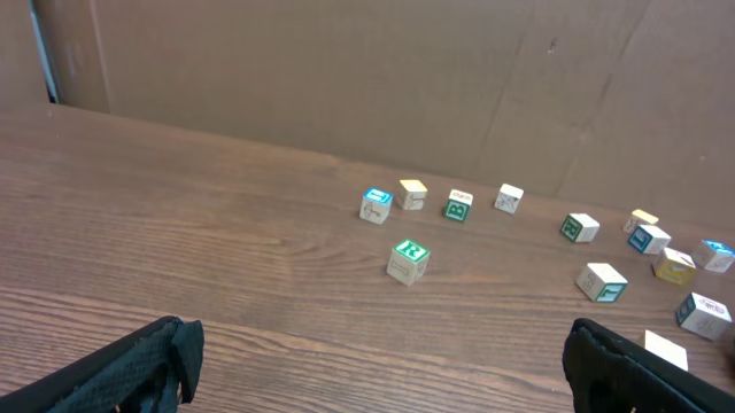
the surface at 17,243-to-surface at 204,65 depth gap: 0.257 metres
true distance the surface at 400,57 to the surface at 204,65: 0.307 metres
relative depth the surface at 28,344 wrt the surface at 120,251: -0.090 metres
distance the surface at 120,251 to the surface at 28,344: 0.104 metres
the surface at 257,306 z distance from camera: 0.316 metres
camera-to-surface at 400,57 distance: 0.543 metres
